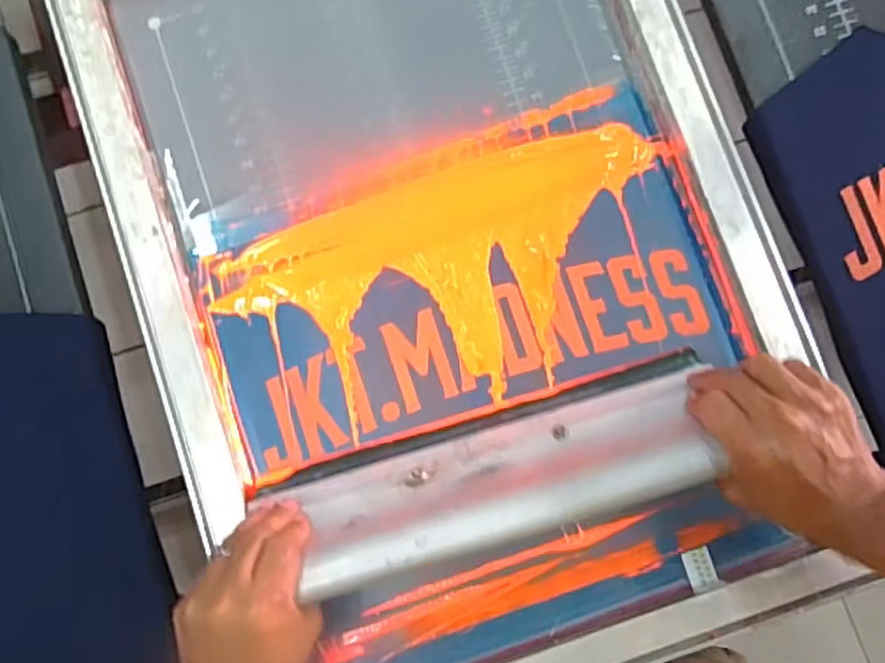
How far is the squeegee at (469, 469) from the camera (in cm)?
46.6
